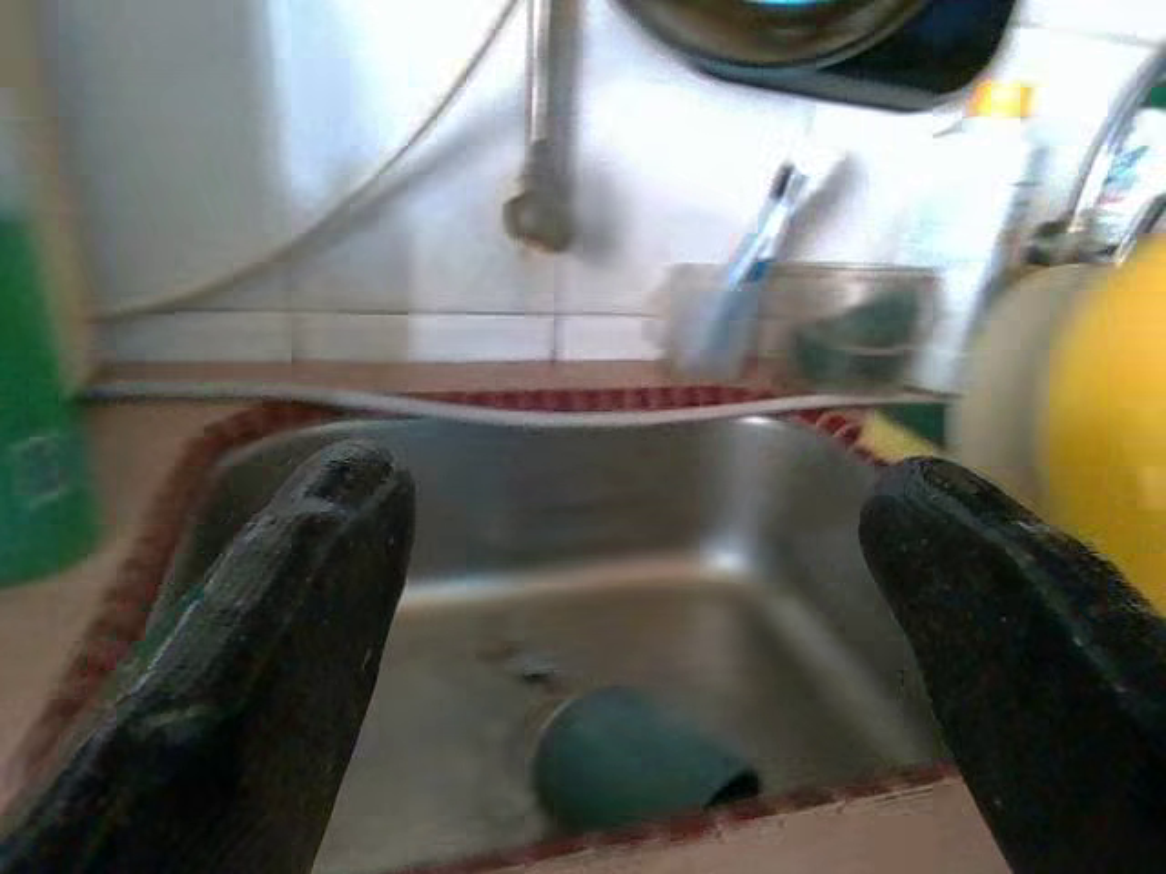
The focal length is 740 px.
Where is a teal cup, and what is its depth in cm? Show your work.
Position in the image: (629, 763)
Opposite edges: (533, 779), (708, 735)
Size in pixels = sqrt((708 - 533)^2 + (779 - 735)^2) = 180 px
True size: about 8.9 cm
Depth = focal length * true size / size in pixels = 740 * 8.9 / 180 = 36.6 cm
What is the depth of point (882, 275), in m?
0.55
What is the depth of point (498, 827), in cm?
38.1
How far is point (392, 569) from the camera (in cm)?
9.3
